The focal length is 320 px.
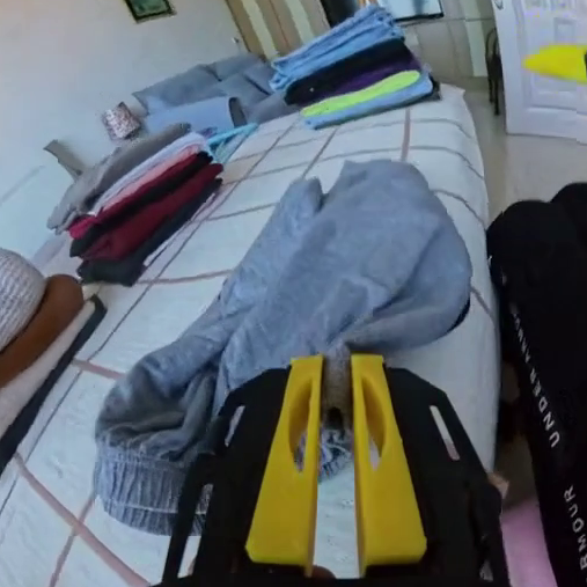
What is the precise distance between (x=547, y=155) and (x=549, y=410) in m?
2.328

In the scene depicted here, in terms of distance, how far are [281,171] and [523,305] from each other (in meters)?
0.617

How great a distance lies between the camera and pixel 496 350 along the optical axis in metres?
0.343

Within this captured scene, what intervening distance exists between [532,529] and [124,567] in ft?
1.600

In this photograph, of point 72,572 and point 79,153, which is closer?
point 72,572

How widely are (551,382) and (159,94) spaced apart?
308.4 centimetres

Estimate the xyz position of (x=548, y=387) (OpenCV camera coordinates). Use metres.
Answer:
(0.276, 0.089, 0.273)

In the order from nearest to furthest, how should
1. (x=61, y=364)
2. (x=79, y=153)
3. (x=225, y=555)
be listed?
1. (x=225, y=555)
2. (x=61, y=364)
3. (x=79, y=153)

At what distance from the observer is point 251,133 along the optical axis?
4.288 ft

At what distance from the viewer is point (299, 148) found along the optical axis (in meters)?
0.899

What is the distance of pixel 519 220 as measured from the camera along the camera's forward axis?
0.441 meters

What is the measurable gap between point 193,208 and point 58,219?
13.30 inches

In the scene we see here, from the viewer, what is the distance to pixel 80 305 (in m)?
0.561

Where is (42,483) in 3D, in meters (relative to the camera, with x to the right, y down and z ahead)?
(-0.383, 0.251, 0.341)

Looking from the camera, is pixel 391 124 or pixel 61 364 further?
pixel 391 124

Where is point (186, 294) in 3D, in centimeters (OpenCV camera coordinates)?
(-17.5, -0.2, 52.4)

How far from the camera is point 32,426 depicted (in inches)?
17.53

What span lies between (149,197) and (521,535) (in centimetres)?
90.1

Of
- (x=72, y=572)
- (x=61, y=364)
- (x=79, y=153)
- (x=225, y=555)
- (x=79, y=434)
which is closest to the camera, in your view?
(x=225, y=555)

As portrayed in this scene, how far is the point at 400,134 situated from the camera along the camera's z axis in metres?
0.737

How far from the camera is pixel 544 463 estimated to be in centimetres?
24.8

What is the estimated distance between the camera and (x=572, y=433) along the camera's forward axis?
0.718 feet
